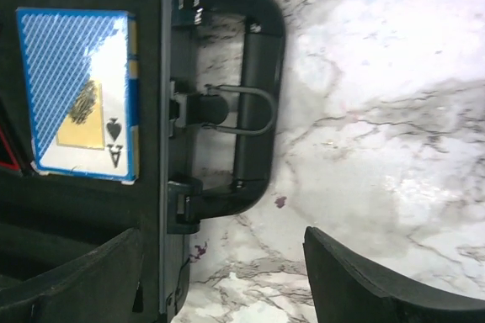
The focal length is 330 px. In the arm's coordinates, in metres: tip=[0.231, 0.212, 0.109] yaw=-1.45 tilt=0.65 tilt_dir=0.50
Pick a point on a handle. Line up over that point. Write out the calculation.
Handle: at (256, 5)
Going straight down, the gripper lands at: (259, 192)
Error right in the picture ≈ 0.001 m
Error up in the picture ≈ 0.110 m
Picture right, in the arm's axes = (cos(yaw), sin(yaw)) = (cos(-1.45), sin(-1.45)) = (0.121, -0.993)
Picture up, in the arm's axes = (-sin(yaw), cos(yaw)) = (0.993, 0.121)
Move = error right × picture right + error up × picture up = 0.001 × (0.121, -0.993) + 0.110 × (0.993, 0.121) = (0.109, 0.012) m
Target = tip + move = (0.231, 0.212) + (0.109, 0.012) = (0.340, 0.224) m
Length of the move = √(0.109² + 0.012²) = 0.110 m
Lined up before the move (within 0.02 m)? 0.110 ≥ 0.02, so no
